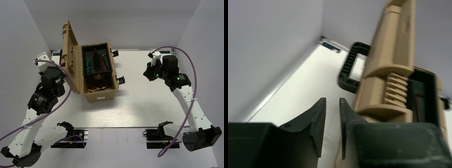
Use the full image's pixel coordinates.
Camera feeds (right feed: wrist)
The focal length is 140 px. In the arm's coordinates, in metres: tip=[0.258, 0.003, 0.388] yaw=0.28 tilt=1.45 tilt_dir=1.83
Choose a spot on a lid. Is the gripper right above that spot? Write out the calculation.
Lid: pixel (392, 70)
Going straight down, the gripper lands at: (313, 148)
Gap right in the picture: about 0.064 m
Gap up in the picture: about 0.032 m
Picture right, in the arm's axes = (cos(yaw), sin(yaw)) = (cos(0.28), sin(0.28)) = (0.961, 0.276)
Picture up, in the arm's axes = (-sin(yaw), cos(yaw)) = (-0.276, 0.961)
Move = gap right * picture right + gap up * picture up = 0.064 * (0.961, 0.276) + 0.032 * (-0.276, 0.961) = (0.053, 0.048) m
Target = tip + move = (0.258, 0.003) + (0.053, 0.048) = (0.311, 0.051) m
Length of the move = sqrt(0.053^2 + 0.048^2) = 0.072 m
Lined up (within 0.02 m)? 0.072 >= 0.02, so no
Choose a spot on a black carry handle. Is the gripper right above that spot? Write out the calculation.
Black carry handle: pixel (348, 70)
Going straight down, the gripper lands at: (313, 148)
Gap right in the picture: about 0.047 m
Gap up in the picture: about 0.118 m
Picture right, in the arm's axes = (cos(yaw), sin(yaw)) = (cos(0.28), sin(0.28)) = (0.961, 0.276)
Picture up, in the arm's axes = (-sin(yaw), cos(yaw)) = (-0.276, 0.961)
Move = gap right * picture right + gap up * picture up = 0.047 * (0.961, 0.276) + 0.118 * (-0.276, 0.961) = (0.013, 0.126) m
Target = tip + move = (0.258, 0.003) + (0.013, 0.126) = (0.271, 0.129) m
Length of the move = sqrt(0.013^2 + 0.126^2) = 0.127 m
Lined up (within 0.02 m)? 0.127 >= 0.02, so no
